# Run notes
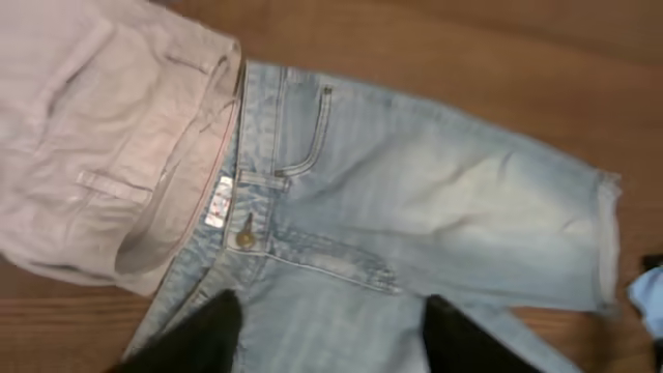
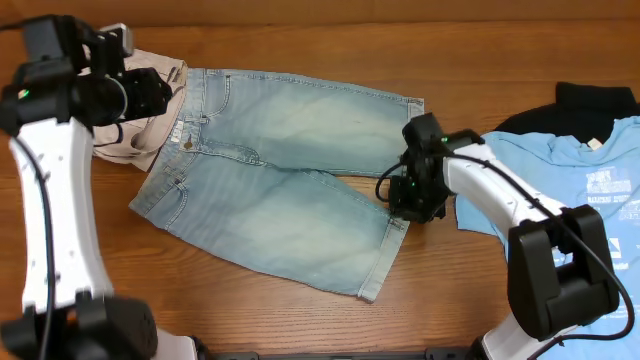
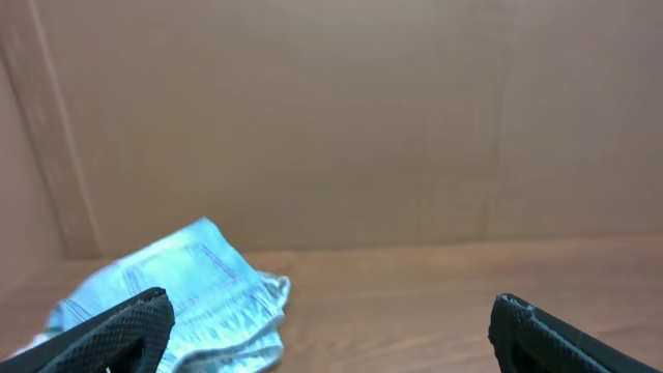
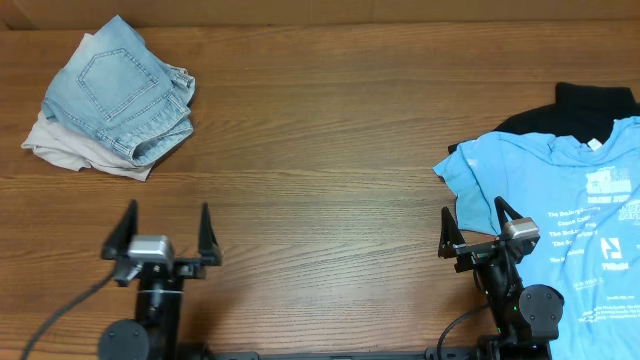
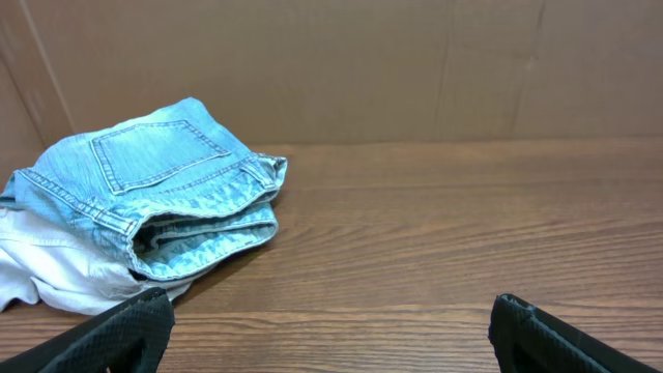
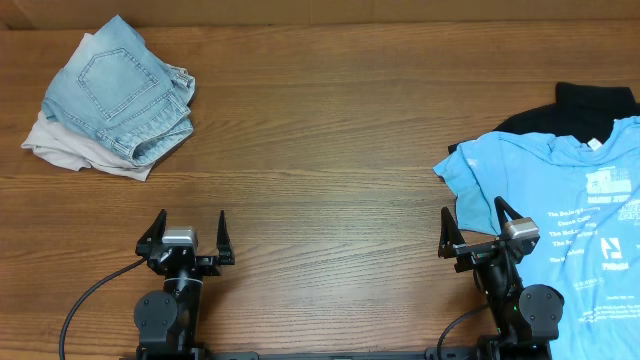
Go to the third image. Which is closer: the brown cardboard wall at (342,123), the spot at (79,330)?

the spot at (79,330)

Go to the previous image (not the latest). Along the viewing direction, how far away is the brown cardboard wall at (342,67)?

about 22.2 inches

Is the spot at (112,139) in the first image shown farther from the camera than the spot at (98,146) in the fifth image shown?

no

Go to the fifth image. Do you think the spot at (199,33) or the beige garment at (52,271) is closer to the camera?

the beige garment at (52,271)

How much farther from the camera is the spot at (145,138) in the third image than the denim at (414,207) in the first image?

9.0 inches

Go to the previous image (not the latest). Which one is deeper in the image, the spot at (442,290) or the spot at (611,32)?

the spot at (611,32)

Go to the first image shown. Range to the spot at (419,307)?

about 15.1 inches

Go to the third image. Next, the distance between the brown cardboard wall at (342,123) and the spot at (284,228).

about 9.7 inches

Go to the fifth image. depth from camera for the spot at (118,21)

about 21.0 inches

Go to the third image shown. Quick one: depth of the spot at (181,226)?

about 27.4 inches

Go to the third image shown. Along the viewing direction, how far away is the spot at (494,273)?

about 24.0 inches

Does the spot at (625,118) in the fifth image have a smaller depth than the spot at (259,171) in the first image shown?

no

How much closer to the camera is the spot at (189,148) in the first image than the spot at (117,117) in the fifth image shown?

11.6 inches

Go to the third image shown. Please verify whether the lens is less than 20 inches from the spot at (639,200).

no

